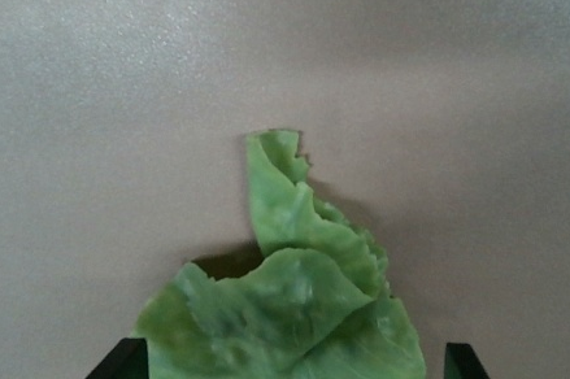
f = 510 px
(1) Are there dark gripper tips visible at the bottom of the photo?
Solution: Yes, two dark tips show along the bottom edge.
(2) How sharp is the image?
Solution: Slightly soft and grainy
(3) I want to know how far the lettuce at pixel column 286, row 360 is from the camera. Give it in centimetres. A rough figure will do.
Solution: 18
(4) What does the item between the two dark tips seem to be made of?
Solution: Leafy vegetable, or a soft imitation
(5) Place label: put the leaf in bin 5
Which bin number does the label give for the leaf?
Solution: Bin 5
